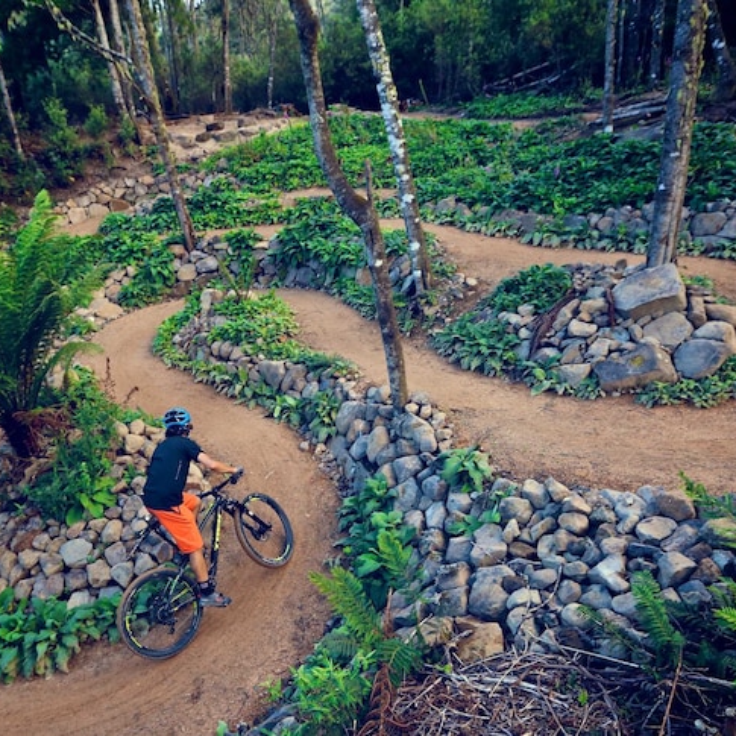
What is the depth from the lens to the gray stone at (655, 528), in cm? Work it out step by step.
Opposite edges: (635, 527), (676, 527)
Actual size parallel to the image plane: about 34.8 cm
Size in the image = 676 - 635 = 41 px
Focal length: about 570 px
Depth = focal length * actual size / size in the image = 570 * 34.8 / 41 = 483.8 cm
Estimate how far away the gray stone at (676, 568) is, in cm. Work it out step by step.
Opposite edges: (656, 565), (697, 565)
Actual size parallel to the image plane: about 31.2 cm
Size in the image = 697 - 656 = 41 px
Depth = focal length * actual size / size in the image = 570 * 31.2 / 41 = 433.8 cm
